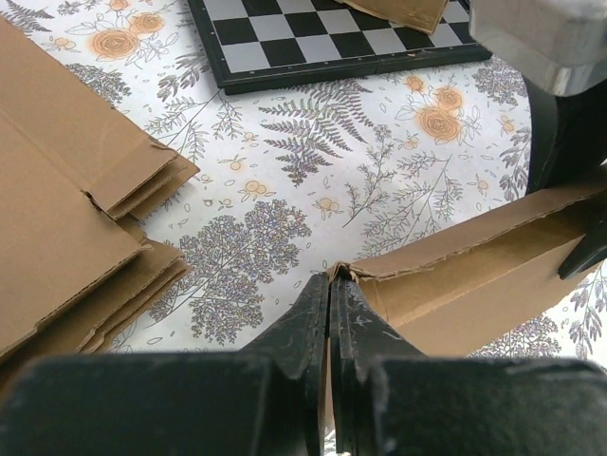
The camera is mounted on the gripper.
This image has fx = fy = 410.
The range from the camera to pixel (x=20, y=247) is 0.265 metres.
Compared with pixel (x=588, y=348), pixel (x=377, y=138) is farther from the lens by 0.079 metres.
The camera is separated from pixel (x=461, y=73) by 0.432 metres.
Measured from the camera, the farther of pixel (x=5, y=328) and pixel (x=137, y=236) is pixel (x=137, y=236).
